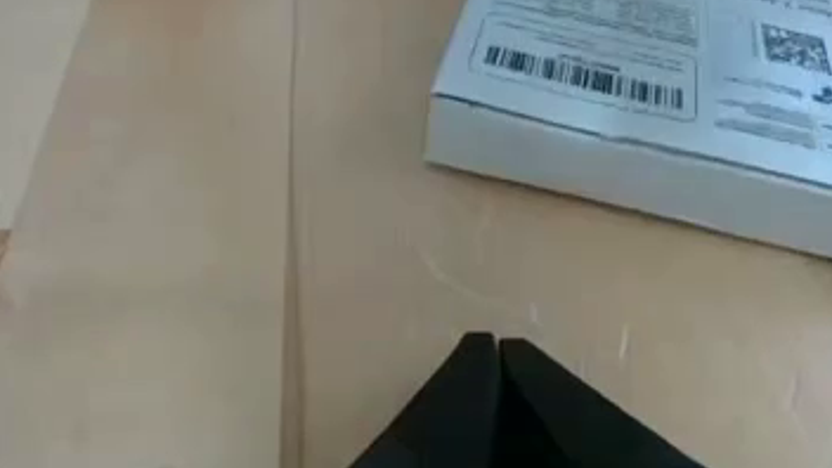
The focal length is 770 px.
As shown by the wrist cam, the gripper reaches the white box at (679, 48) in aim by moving up.
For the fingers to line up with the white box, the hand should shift 3.5cm to the right.
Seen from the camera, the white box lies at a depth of 14.2cm.
